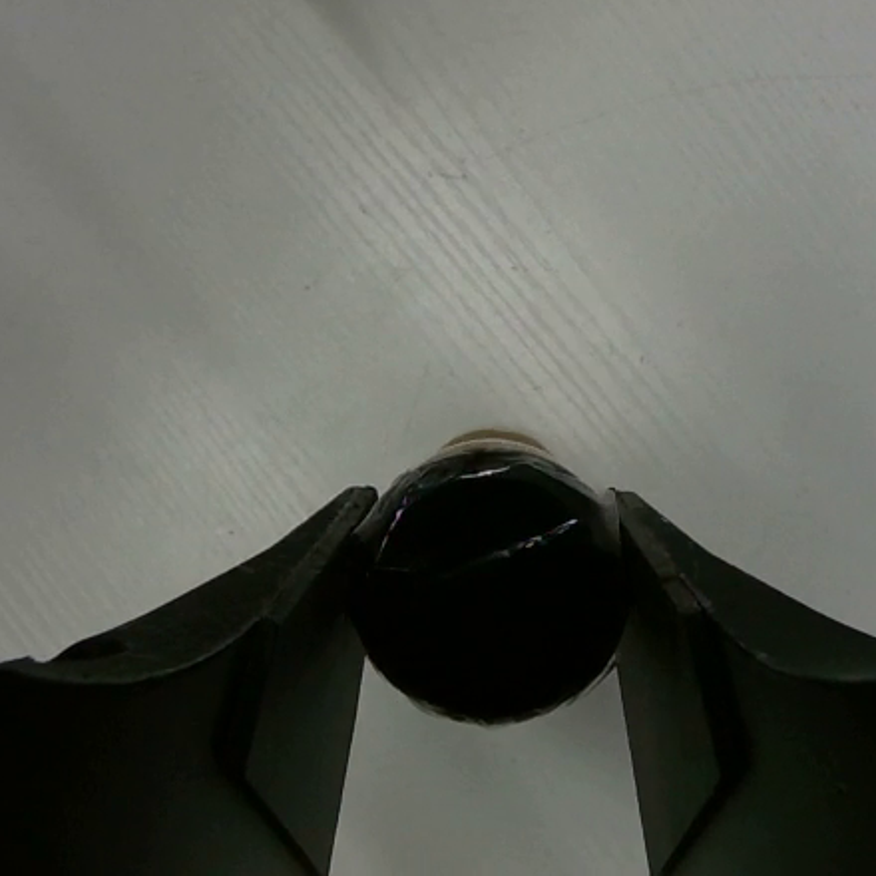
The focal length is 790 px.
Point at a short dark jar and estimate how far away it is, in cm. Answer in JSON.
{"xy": [490, 598], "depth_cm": 11.0}
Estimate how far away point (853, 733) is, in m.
0.047
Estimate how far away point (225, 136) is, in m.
0.218
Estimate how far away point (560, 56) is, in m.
0.218
